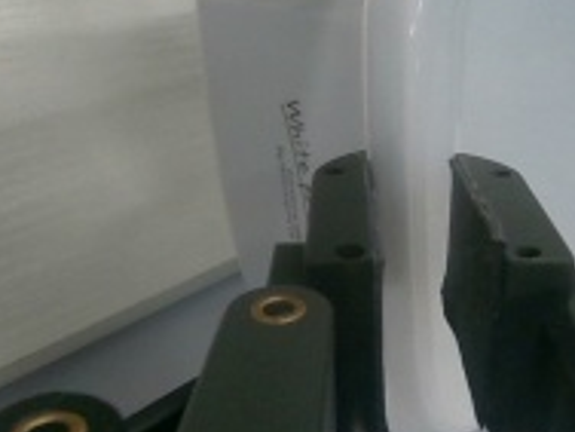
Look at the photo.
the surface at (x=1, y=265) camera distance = 0.17m
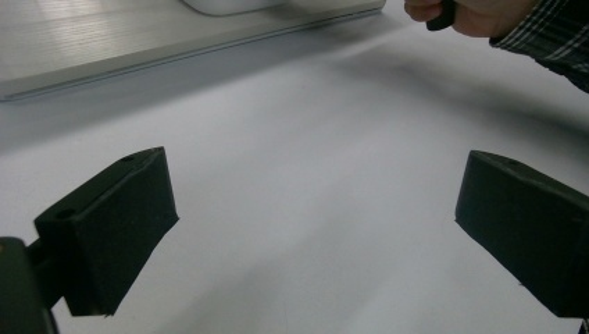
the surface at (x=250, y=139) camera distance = 0.20m
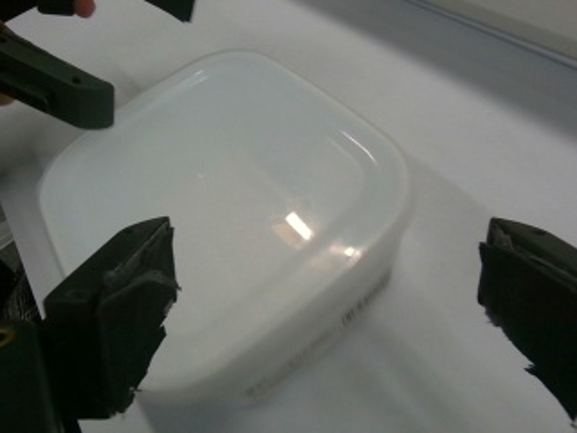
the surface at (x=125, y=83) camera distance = 0.29m
